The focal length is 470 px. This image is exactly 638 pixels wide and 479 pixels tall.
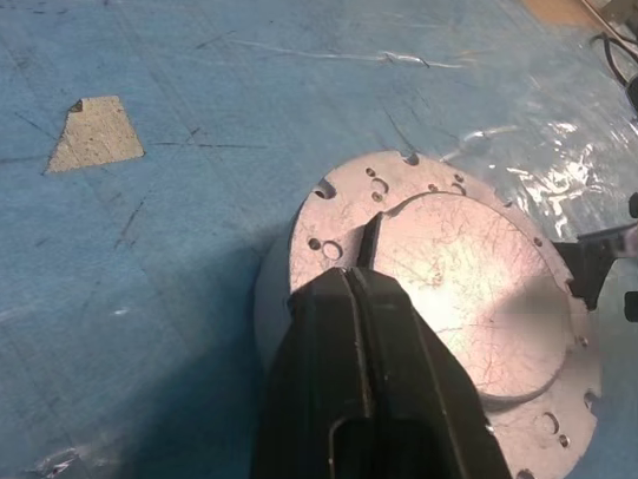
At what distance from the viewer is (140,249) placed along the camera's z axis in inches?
4.84

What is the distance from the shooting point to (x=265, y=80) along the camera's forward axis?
0.644 feet

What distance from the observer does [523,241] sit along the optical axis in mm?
143

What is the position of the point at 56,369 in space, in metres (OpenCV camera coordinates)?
(-0.057, 0.028, 0.096)

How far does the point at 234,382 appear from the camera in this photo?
11.7cm

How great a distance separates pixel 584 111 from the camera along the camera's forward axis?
1.501 feet

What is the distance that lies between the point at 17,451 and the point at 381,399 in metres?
0.074

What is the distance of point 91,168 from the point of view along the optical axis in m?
0.128

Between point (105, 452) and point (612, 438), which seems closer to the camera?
point (105, 452)

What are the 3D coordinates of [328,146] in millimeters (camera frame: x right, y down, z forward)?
(4, -39, 197)

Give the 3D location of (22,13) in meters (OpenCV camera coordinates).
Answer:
(-0.094, -0.072, 0.144)

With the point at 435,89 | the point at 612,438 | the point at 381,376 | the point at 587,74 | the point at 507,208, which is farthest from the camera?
the point at 587,74

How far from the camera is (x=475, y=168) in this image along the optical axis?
0.263m

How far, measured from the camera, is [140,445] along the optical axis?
9.8cm

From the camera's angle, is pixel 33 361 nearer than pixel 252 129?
Yes

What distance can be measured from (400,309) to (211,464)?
6.1 cm

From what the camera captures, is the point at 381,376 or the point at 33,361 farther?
the point at 33,361

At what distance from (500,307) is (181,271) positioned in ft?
0.283

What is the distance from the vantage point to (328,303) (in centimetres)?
8.0

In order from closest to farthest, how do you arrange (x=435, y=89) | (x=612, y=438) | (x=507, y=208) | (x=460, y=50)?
(x=507, y=208) < (x=612, y=438) < (x=435, y=89) < (x=460, y=50)

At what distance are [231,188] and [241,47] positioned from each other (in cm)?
7.9

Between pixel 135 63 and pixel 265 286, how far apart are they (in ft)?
0.314

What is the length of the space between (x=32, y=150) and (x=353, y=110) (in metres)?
0.143
